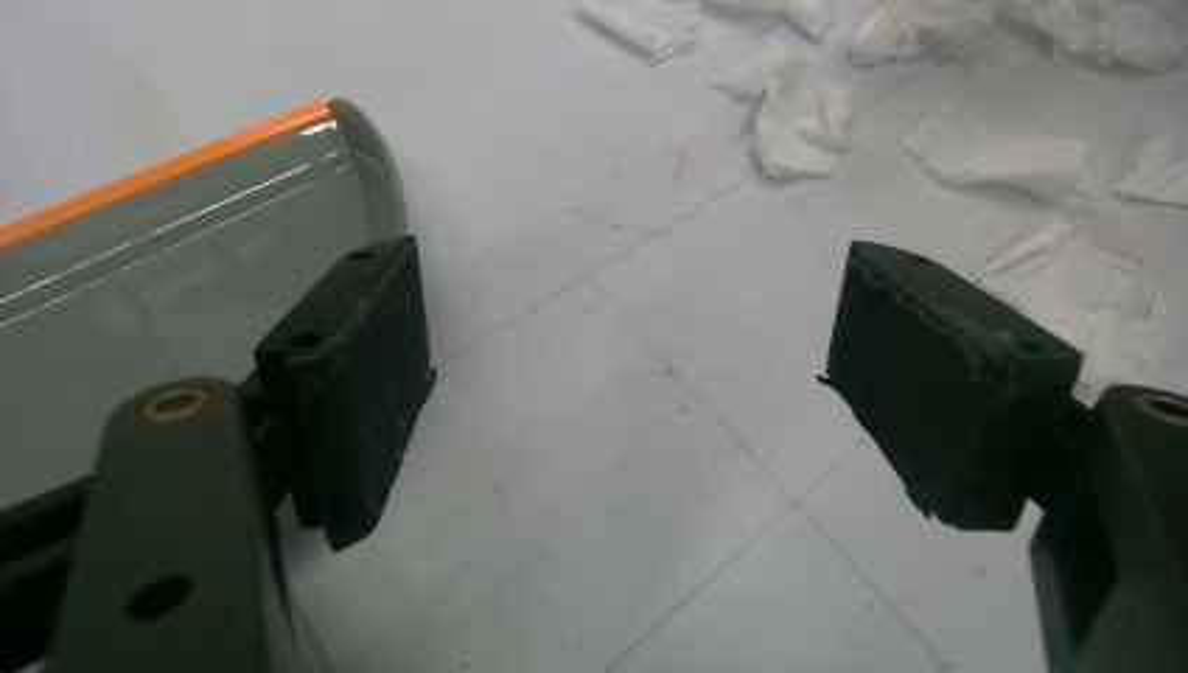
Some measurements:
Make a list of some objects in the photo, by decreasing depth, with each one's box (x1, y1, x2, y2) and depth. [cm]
- crumpled white tissue: [706, 42, 799, 98]; 24.8 cm
- crumpled white tissue: [757, 56, 852, 177]; 23.2 cm
- crumpled white tissue: [905, 107, 1090, 202]; 23.0 cm
- crumpled white tissue: [975, 213, 1166, 404]; 20.2 cm
- gray tray with orange edge: [0, 101, 406, 510]; 19.3 cm

